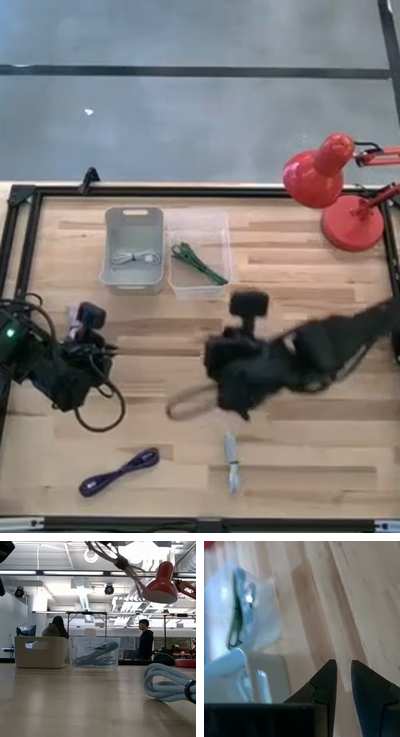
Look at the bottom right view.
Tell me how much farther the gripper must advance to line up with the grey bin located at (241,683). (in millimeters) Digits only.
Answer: 193
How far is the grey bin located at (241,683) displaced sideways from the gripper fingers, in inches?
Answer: left by 7.0
